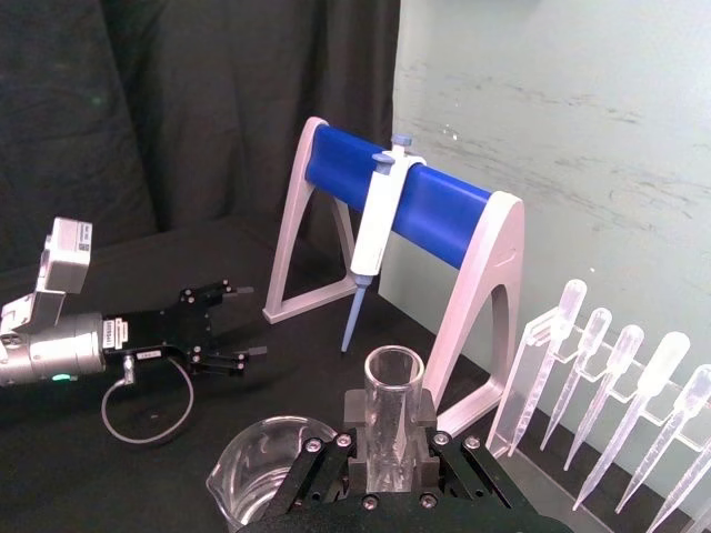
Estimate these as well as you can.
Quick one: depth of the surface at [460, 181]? 37.8 cm
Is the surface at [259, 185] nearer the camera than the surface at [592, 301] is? No
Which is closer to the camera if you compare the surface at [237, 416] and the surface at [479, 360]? The surface at [237, 416]
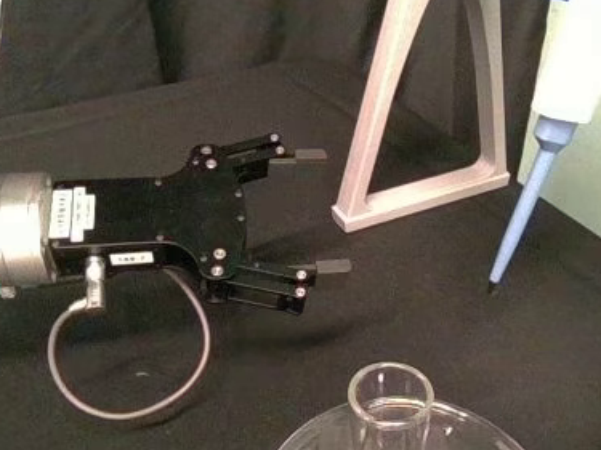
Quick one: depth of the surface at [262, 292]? 32.2 cm
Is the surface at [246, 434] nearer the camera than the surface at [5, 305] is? Yes
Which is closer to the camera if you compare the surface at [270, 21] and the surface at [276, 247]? The surface at [276, 247]
